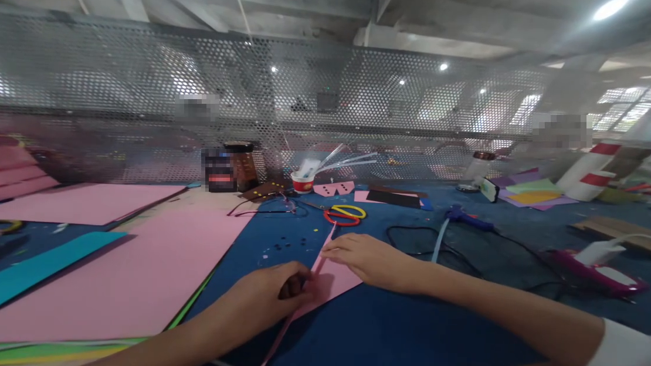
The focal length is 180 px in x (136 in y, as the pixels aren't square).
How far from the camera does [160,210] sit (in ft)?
1.688

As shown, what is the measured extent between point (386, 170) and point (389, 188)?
215mm

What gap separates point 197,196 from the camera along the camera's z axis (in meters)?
0.594

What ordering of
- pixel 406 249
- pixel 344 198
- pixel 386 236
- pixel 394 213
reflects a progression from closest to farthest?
1. pixel 406 249
2. pixel 386 236
3. pixel 394 213
4. pixel 344 198

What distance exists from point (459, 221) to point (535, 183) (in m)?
0.589

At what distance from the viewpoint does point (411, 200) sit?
556 mm

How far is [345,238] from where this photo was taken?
0.298m

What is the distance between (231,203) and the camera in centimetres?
54.0

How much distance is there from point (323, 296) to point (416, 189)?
54.2 cm

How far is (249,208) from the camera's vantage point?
0.508 metres

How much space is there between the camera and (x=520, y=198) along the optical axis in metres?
0.569

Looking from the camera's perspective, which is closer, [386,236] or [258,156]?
[386,236]

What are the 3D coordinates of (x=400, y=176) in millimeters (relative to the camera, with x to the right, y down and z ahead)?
(330, -38, 771)

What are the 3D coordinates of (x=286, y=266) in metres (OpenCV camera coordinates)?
(-0.052, 0.149, 0.250)

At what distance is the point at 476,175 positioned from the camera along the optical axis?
648mm

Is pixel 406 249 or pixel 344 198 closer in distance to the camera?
pixel 406 249

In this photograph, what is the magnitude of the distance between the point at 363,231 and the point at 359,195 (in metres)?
0.210

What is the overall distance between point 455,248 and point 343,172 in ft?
1.753

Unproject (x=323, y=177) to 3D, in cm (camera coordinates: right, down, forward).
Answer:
(-0.5, -3.0, 75.3)

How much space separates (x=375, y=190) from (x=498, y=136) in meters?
0.486

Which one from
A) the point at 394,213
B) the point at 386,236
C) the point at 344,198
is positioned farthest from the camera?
the point at 344,198

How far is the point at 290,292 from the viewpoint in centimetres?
25.9

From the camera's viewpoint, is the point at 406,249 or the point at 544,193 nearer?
the point at 406,249
